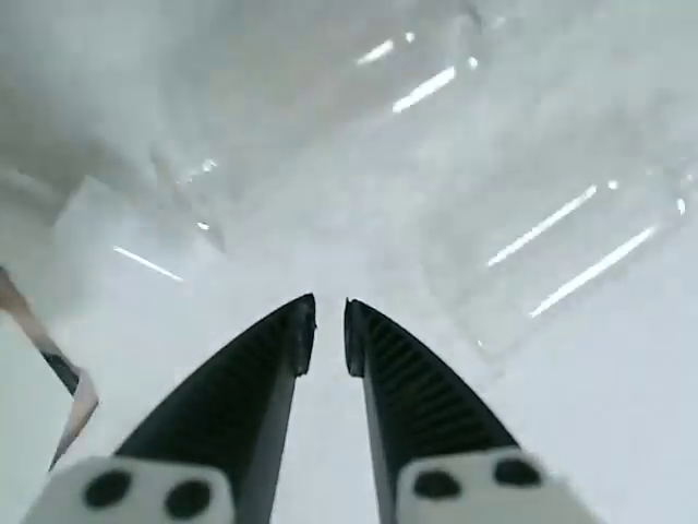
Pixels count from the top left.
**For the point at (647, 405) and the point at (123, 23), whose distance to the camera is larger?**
The point at (647, 405).

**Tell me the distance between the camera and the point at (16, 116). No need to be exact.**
154 mm.

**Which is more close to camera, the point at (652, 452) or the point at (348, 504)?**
The point at (348, 504).

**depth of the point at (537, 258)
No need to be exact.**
221 mm.

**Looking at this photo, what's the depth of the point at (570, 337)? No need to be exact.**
241 mm.

